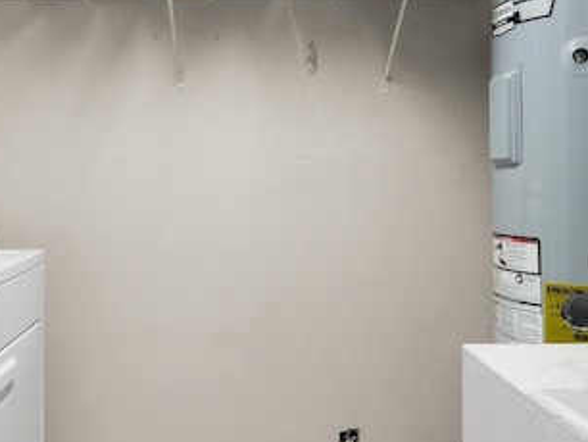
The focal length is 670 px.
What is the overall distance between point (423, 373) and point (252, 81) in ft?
3.92

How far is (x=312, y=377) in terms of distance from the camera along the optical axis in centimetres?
242

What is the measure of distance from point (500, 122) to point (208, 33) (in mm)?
1017

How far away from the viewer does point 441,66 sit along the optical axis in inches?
94.3

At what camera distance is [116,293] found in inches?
92.2

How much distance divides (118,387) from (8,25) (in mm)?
1333

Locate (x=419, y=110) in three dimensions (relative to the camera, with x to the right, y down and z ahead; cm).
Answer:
(44, -40, 240)

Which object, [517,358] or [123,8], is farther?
[123,8]

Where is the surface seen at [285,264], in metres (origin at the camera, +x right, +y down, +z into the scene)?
(-0.04, 0.15, 2.39)

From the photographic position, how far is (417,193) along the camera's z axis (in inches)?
95.4

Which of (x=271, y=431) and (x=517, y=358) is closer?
(x=517, y=358)

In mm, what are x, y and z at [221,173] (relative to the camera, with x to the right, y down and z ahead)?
(-260, -171, 2347)

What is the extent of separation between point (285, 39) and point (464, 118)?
70cm

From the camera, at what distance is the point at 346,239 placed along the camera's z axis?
7.89 ft

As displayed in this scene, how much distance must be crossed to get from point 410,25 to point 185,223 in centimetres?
107

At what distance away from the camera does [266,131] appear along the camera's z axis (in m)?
2.35

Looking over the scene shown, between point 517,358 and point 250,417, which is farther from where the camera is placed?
point 250,417

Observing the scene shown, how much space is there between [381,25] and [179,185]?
913mm

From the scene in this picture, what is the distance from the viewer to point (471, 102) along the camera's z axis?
2414mm

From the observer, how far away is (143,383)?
7.78ft

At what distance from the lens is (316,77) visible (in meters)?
2.35
